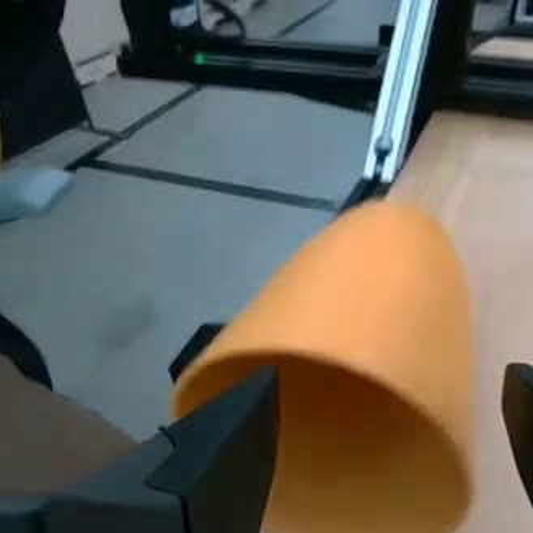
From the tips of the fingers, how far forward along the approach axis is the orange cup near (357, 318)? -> Still 1.6 centimetres.
